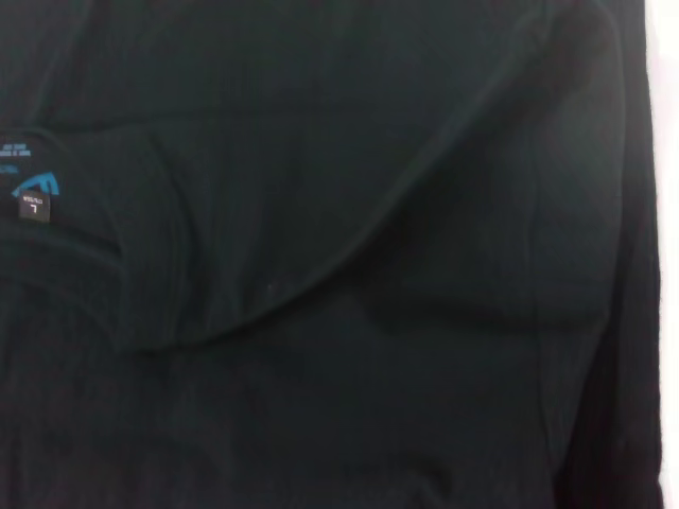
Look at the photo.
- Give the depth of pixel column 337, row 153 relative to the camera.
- Approximately 260 mm
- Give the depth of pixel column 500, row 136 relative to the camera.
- Approximately 234 mm
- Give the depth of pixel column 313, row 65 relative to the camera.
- Approximately 277 mm
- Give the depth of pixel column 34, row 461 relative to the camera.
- Approximately 259 mm
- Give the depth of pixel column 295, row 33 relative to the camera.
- Approximately 287 mm
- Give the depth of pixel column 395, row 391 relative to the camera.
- Approximately 218 mm
